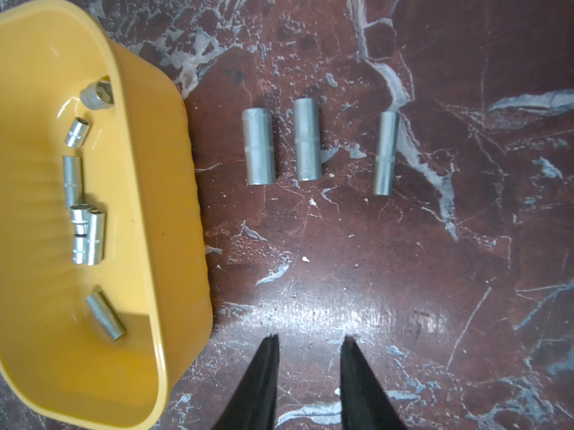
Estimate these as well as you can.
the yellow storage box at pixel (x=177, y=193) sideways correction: left by 9.1 cm
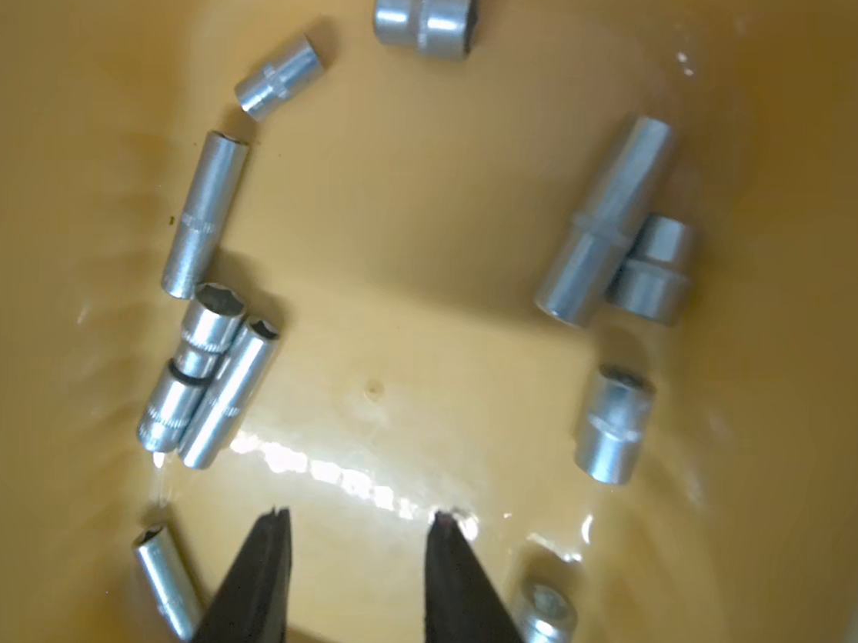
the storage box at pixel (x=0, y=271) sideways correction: left by 7.7 cm
